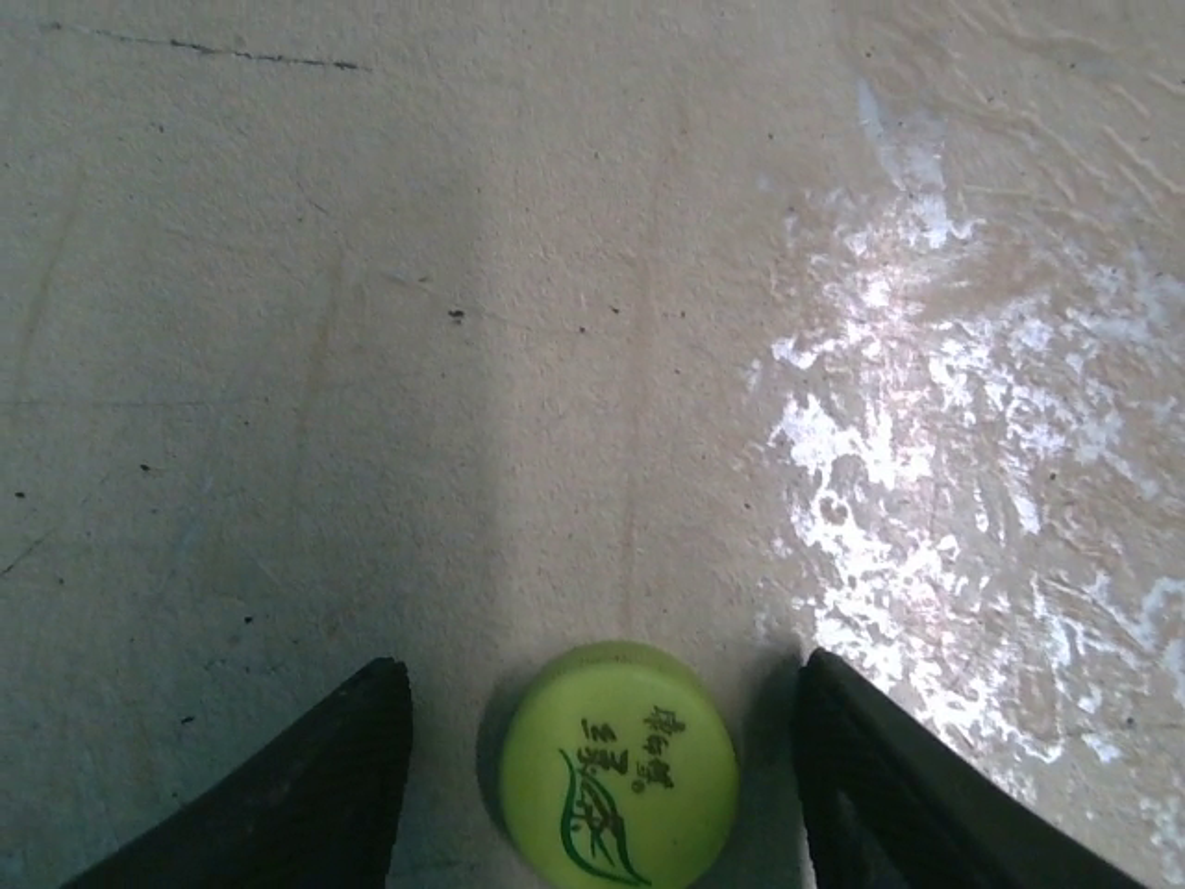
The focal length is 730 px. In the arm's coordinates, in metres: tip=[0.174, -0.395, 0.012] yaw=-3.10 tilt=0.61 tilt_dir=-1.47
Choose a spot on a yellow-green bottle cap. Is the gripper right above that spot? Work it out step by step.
Yellow-green bottle cap: at (619, 760)
Spot straight below the gripper: (600, 696)
Gap right in the picture ≈ 0.003 m
Gap up in the picture ≈ -0.006 m
Picture right, in the arm's axes = (cos(yaw), sin(yaw)) = (cos(-3.10), sin(-3.10)) = (-0.999, -0.042)
Picture up, in the arm's axes = (-sin(yaw), cos(yaw)) = (0.042, -0.999)
Move = gap right × picture right + gap up × picture up = 0.003 × (-0.999, -0.042) + (-0.006) × (0.042, -0.999) = (-0.003, 0.006) m
Target = tip + move = (0.174, -0.395) + (-0.003, 0.006) = (0.171, -0.389) m
Length of the move = √((-0.003)² + 0.006²) = 0.007 m
Lined up (within 0.02 m)? 0.007 < 0.02, so yes
